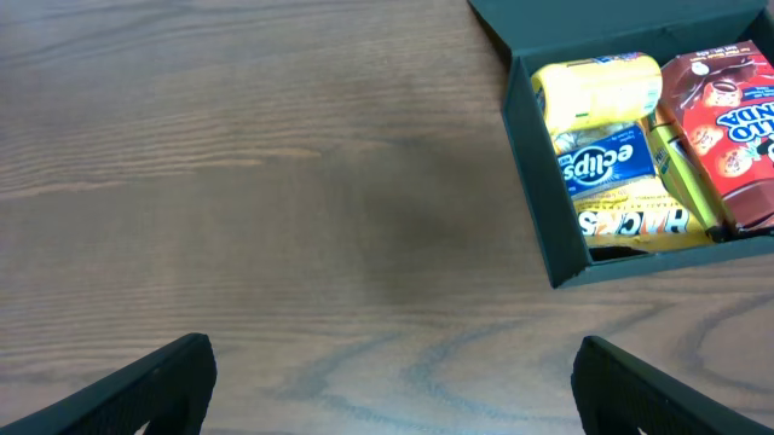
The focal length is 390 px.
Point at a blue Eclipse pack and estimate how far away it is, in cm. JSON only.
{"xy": [606, 164], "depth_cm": 31.3}
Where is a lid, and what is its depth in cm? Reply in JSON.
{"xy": [533, 24], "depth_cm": 34.6}
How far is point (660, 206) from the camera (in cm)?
30.1
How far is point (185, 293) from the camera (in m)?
0.370
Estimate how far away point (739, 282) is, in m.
0.313
